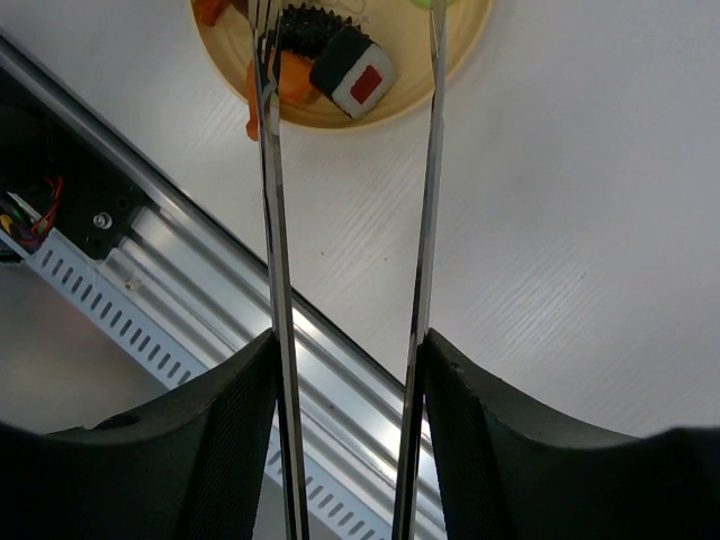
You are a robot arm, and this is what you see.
- how far ahead along the gripper direction is the sushi roll located at <353, 73>
Use cm.
= 17.3
